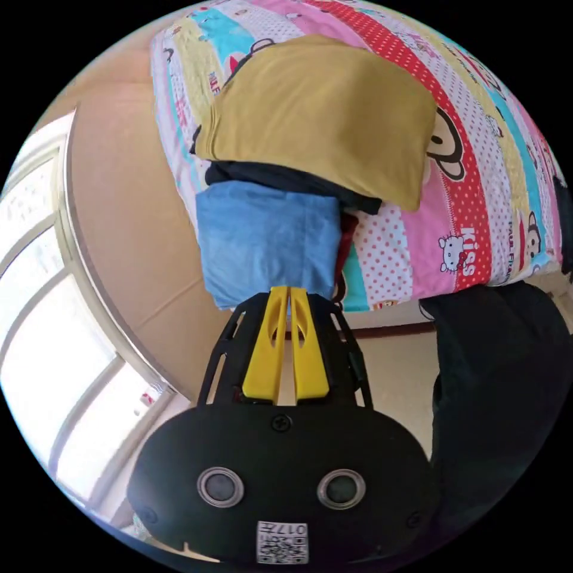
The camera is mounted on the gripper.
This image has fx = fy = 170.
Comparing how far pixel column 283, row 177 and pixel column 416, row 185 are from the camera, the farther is pixel column 283, row 177.
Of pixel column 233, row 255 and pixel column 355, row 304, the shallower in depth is pixel column 233, row 255.
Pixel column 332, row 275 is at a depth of 32 centimeters.
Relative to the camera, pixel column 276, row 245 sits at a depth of 30 centimeters.
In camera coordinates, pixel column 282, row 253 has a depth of 30 centimeters.
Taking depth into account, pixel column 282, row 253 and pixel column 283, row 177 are 13 centimeters apart.
